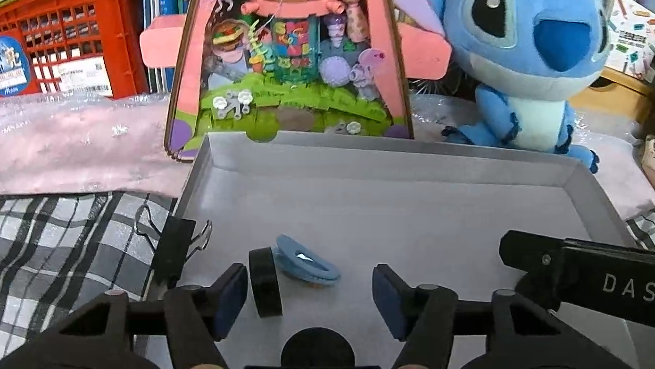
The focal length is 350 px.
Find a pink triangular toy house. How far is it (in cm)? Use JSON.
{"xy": [291, 30], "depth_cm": 20.6}
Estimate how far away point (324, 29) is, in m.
0.20
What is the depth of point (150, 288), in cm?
13.9
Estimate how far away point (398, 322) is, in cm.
9.9
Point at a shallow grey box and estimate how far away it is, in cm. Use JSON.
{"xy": [408, 190], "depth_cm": 22.7}
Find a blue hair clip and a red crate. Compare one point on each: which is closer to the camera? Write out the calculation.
Blue hair clip: pixel (308, 264), depth: about 17.6 cm
Red crate: pixel (51, 39), depth: about 25.3 cm
Comparison: 17.6 < 25.3
Answer: blue hair clip
